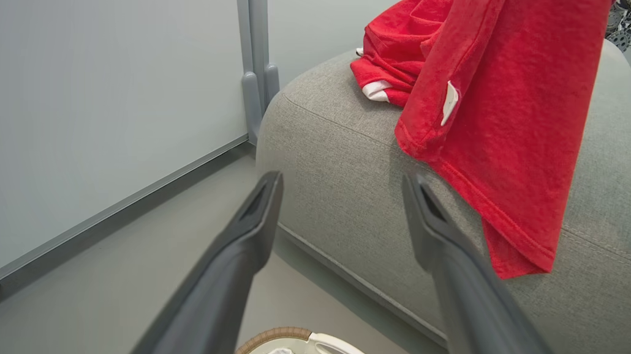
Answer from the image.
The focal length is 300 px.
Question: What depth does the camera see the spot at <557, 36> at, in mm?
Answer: approximately 215 mm

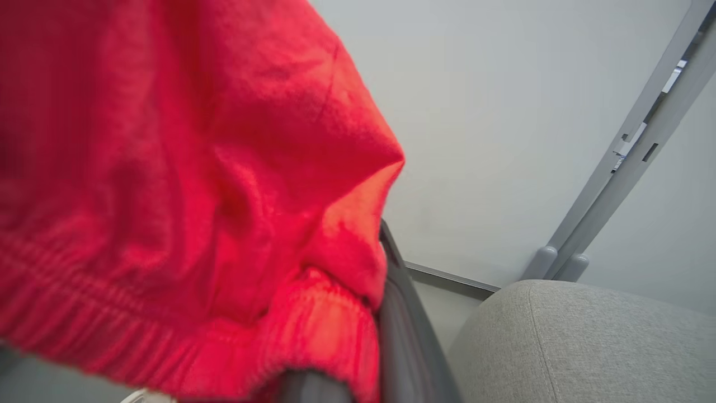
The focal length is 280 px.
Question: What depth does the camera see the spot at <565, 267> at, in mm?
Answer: approximately 596 mm

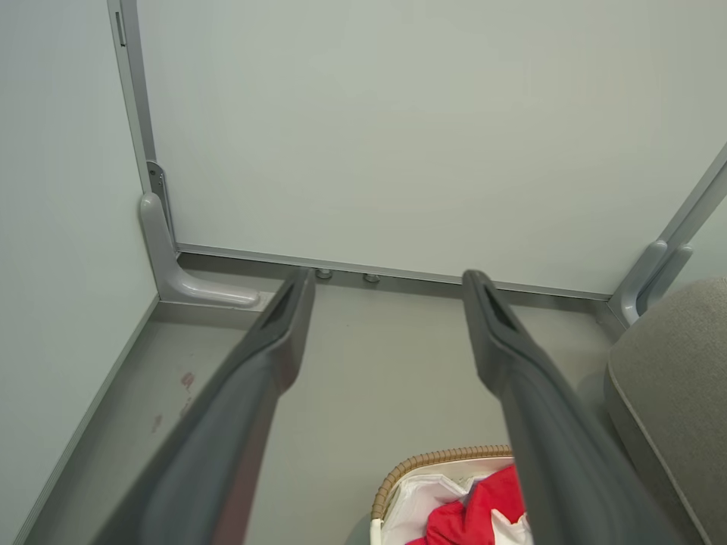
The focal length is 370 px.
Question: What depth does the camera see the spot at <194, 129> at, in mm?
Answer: approximately 556 mm

